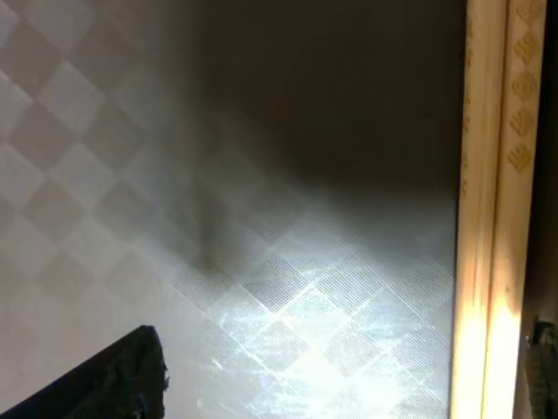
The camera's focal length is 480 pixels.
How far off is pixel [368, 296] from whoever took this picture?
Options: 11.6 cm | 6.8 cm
11.6 cm
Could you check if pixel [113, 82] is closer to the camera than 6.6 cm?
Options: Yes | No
No
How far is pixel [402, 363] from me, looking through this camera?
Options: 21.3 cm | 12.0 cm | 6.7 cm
12.0 cm
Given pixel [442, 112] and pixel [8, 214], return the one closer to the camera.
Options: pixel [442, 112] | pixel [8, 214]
pixel [442, 112]
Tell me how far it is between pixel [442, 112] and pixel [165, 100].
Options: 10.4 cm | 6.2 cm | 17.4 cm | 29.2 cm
6.2 cm
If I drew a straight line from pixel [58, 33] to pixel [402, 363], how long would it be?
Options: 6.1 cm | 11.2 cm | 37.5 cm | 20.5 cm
11.2 cm
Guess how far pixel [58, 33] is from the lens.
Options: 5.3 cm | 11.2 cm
11.2 cm
